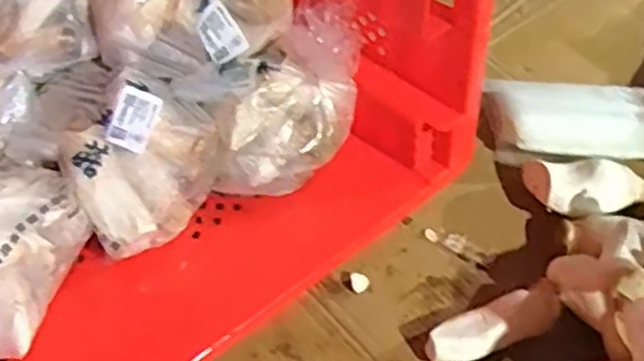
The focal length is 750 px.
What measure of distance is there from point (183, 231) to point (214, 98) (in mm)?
112

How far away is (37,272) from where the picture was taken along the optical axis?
53.0 cm

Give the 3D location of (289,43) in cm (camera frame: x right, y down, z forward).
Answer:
(-2.6, -10.8, 58.2)

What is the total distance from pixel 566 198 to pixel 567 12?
0.852ft

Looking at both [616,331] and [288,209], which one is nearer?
[616,331]

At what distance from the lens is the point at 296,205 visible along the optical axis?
2.119 ft

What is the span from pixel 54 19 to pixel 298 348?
30.7 cm

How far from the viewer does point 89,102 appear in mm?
555

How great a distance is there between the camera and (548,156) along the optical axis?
26.68 inches

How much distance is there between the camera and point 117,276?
59.9 centimetres

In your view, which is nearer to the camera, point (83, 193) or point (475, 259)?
point (83, 193)

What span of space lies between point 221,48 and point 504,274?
0.980 ft

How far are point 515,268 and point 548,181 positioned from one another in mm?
78

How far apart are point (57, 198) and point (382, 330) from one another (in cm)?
26.7

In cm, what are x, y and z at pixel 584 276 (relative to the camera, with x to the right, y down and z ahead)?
(20.2, 7.3, 60.4)

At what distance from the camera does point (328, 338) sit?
1.959 ft

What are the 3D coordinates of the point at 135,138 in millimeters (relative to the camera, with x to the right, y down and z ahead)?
(-139, -32, 555)

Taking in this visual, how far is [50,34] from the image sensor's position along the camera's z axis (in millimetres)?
538

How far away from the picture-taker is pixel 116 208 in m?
0.57

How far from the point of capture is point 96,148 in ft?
1.83
